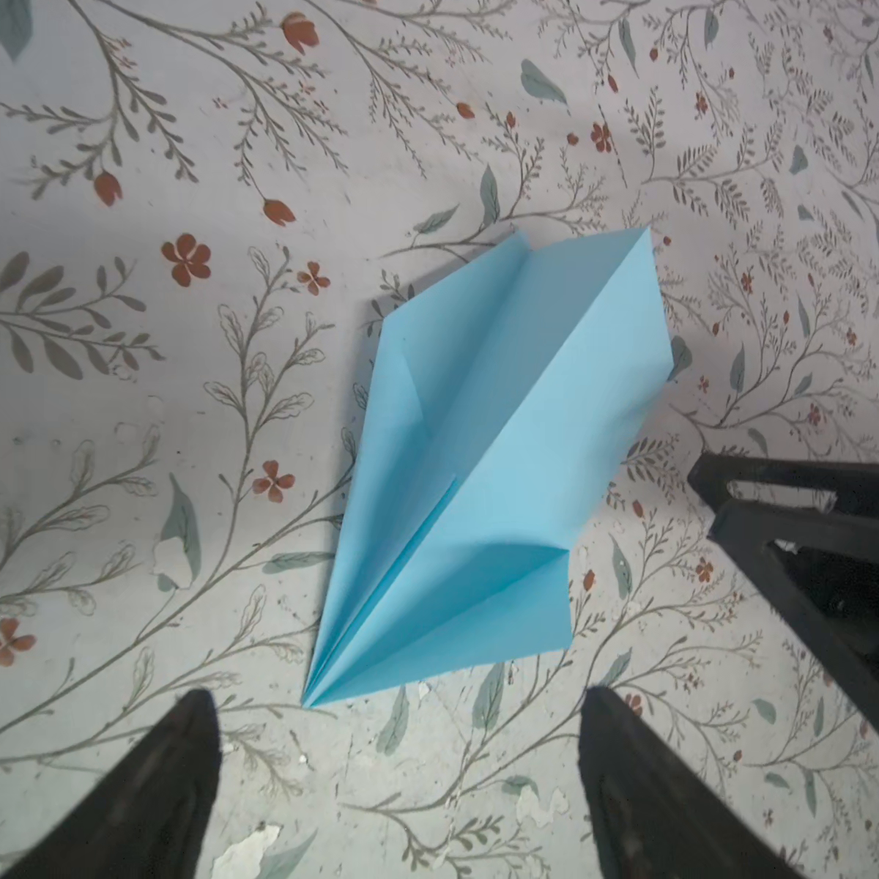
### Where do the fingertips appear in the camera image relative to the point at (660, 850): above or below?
above

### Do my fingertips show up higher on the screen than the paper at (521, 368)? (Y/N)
N

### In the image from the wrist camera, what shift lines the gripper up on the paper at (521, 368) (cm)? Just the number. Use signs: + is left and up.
(-5, +3)

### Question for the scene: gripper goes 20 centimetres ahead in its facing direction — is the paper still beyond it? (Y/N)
N

